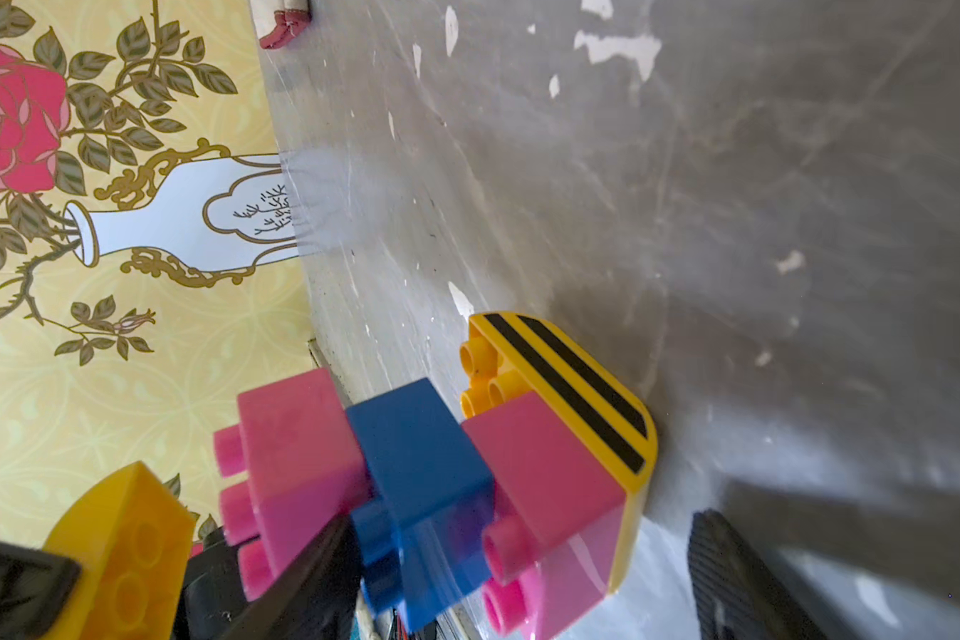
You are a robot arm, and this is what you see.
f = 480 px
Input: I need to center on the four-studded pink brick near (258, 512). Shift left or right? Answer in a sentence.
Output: To center on the four-studded pink brick near (258, 512), the arm must translate left.
